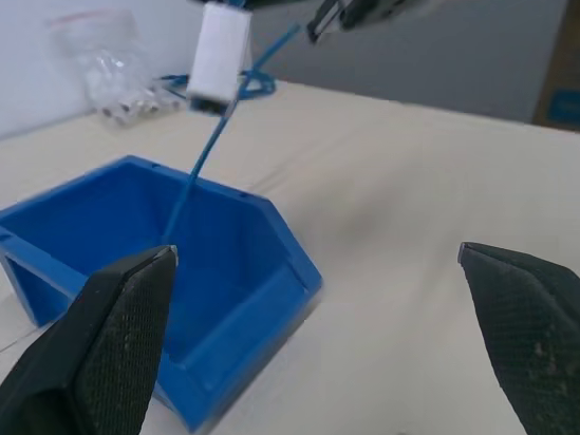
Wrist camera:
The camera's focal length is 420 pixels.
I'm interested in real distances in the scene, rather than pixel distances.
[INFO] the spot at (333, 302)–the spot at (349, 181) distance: 0.18 metres
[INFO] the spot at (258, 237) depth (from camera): 0.26 metres
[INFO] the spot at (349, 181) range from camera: 0.43 metres
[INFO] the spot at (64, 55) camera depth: 0.65 metres
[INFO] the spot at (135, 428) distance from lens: 0.07 metres
